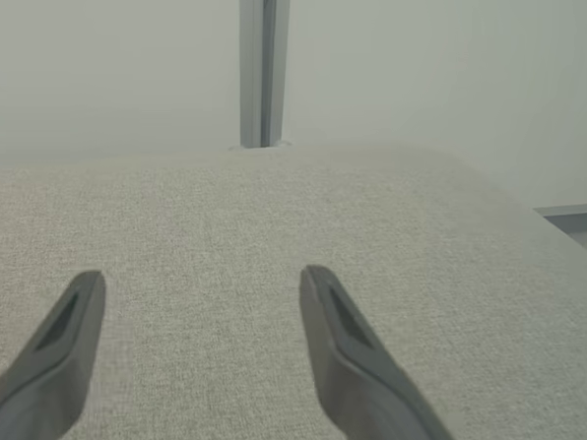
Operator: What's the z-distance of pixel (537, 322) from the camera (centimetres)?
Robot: about 28 cm
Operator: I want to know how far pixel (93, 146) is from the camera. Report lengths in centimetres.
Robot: about 69 cm
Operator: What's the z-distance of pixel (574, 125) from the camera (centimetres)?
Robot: about 91 cm
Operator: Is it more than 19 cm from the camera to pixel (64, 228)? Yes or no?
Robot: yes
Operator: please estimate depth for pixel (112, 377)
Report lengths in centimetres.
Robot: about 20 cm
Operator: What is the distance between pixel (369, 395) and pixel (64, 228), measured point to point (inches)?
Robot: about 11 in
